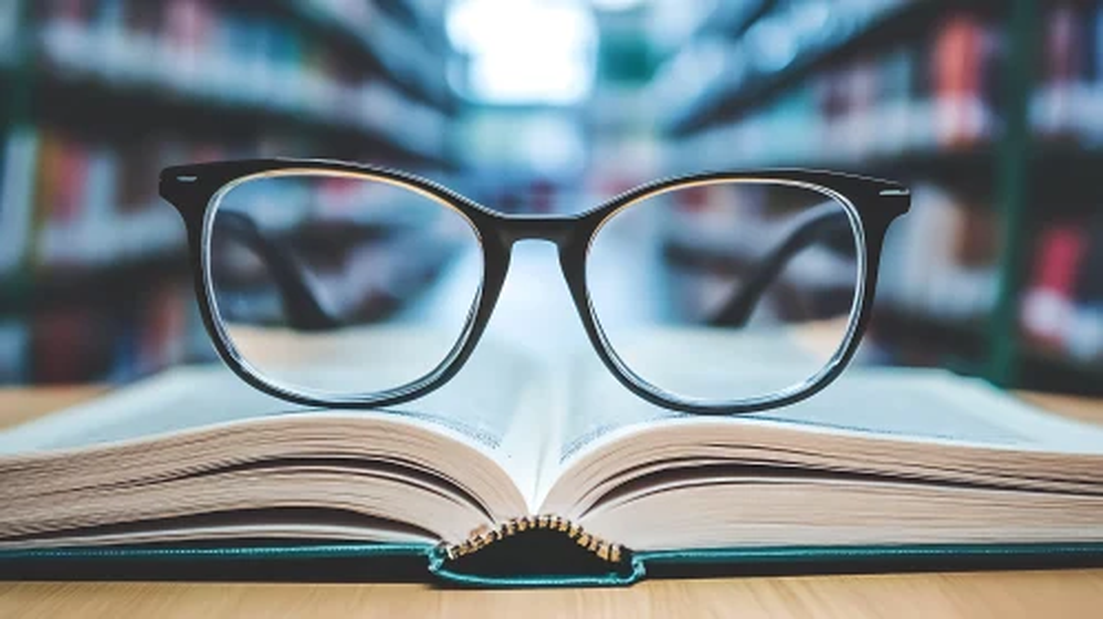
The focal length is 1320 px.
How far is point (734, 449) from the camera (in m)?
0.217
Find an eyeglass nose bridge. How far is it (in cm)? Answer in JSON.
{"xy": [538, 228], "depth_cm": 24.5}
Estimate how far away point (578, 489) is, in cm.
21.4
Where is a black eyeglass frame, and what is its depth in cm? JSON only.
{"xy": [498, 259], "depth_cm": 24.8}
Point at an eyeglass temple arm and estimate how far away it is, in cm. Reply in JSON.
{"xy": [779, 261], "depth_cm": 34.8}
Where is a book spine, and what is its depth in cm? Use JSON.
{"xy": [531, 525], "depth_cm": 21.3}
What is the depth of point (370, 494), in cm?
21.5
